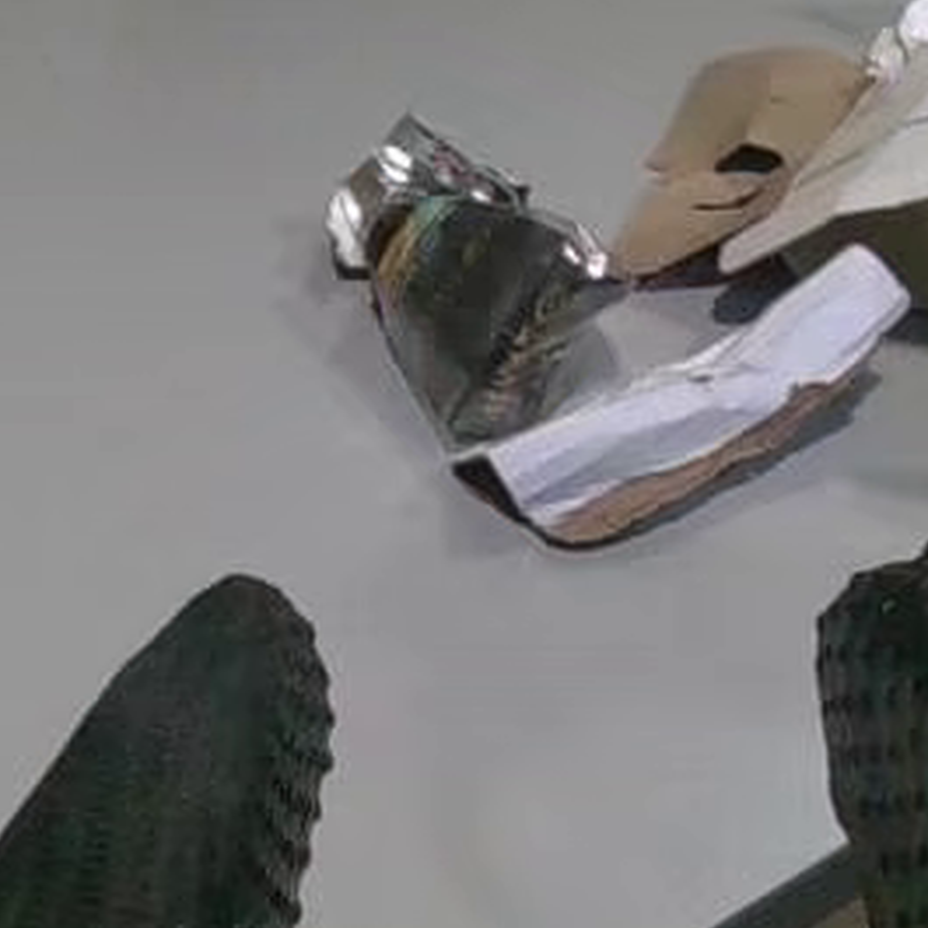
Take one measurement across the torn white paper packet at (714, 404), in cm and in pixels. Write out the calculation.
Physical size ~ 9.4 cm
Edges: (518, 512), (906, 300)
Size in pixels = sqrt((906 - 518)**2 + (512 - 300)**2) = 442 px
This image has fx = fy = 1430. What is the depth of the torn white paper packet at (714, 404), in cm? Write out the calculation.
Distance = focal length * physical size / size in pixels = 1430 * 9.4 / 442 = 30.4 cm
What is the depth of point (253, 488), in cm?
31.2
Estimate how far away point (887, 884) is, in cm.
8.6
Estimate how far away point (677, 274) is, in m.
0.372
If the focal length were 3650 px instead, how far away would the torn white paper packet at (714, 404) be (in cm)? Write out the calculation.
Distance = focal length * physical size / size in pixels = 3650 * 9.4 / 442 = 77.6 cm
